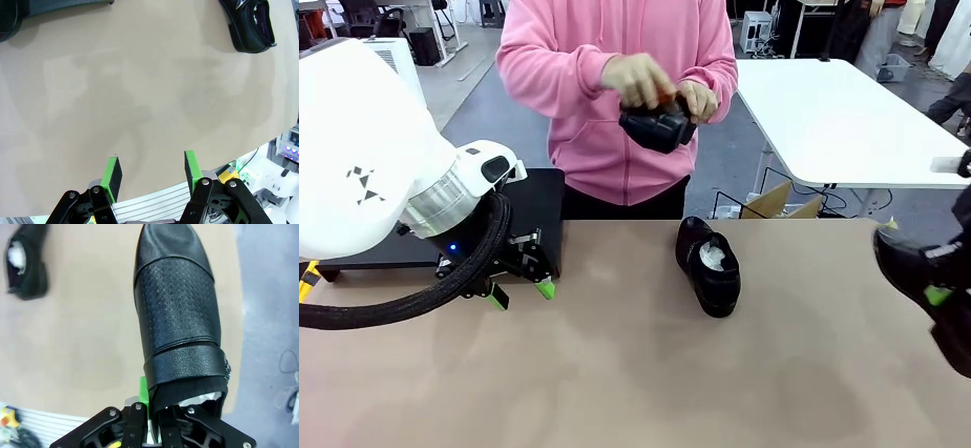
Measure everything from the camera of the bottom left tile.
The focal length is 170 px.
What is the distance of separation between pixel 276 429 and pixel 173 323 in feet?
7.474

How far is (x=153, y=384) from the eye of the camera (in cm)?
10.8

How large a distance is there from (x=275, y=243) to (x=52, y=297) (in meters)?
1.735

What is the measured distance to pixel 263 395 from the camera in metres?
1.314

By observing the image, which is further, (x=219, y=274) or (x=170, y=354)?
(x=219, y=274)

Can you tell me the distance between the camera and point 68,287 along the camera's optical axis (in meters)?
0.310

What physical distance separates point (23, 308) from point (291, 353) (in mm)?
1933

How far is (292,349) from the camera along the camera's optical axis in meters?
1.230

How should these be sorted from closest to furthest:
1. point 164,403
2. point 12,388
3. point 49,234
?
point 164,403 < point 49,234 < point 12,388

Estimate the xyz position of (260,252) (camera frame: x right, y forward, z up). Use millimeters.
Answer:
(952, 1087, 742)

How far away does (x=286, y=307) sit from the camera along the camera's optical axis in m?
1.167

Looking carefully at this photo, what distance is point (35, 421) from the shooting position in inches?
21.58

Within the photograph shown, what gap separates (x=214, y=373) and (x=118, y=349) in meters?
0.255

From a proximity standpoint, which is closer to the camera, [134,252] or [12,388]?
[134,252]

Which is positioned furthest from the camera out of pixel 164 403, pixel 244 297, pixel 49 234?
pixel 244 297

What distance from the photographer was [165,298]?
4.68 inches

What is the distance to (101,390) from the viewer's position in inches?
14.01

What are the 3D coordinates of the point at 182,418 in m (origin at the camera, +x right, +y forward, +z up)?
(0.020, 0.093, -0.047)

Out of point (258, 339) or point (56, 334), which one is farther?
point (258, 339)

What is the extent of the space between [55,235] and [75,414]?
43.3cm

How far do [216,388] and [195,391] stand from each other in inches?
0.58

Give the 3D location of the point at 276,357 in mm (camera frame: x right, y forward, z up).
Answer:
(1169, 1247, -168)

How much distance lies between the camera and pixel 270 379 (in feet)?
4.215
